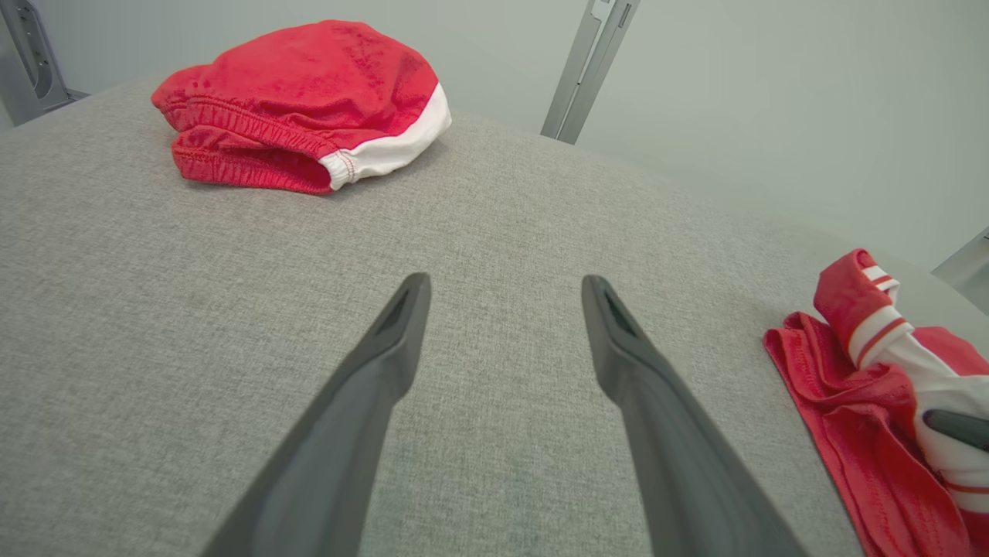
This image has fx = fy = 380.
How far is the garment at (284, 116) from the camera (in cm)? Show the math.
Real size ≈ 18.2 cm
Endpoints: (173, 153), (432, 69)
Apparent size = √((432 - 173)² + (153 - 69)²) = 272 px
Depth = focal length · real size / apparent size = 380 · 18.2 / 272 = 25.4 cm
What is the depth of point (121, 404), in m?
0.13
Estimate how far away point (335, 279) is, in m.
0.20
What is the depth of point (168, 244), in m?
0.18
